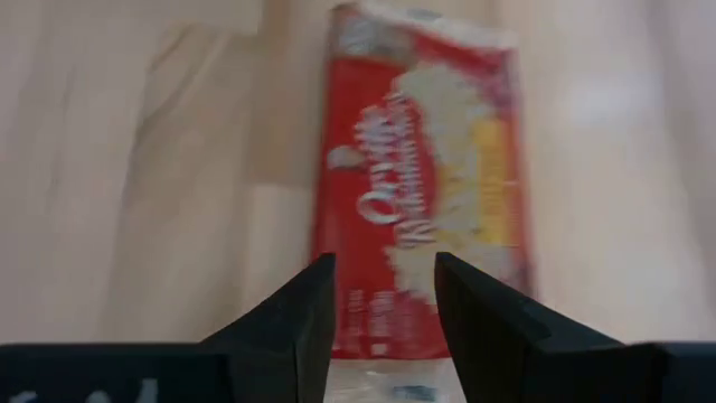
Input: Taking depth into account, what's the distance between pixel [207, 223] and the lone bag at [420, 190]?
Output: 9.0 centimetres
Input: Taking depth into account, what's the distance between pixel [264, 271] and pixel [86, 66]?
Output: 11.8 centimetres
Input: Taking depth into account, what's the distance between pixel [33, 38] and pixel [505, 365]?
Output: 21.2 centimetres
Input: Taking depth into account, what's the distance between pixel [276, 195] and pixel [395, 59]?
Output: 8.6 centimetres
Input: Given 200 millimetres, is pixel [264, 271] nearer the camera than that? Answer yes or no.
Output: yes
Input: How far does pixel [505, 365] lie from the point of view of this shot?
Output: 6.6 centimetres
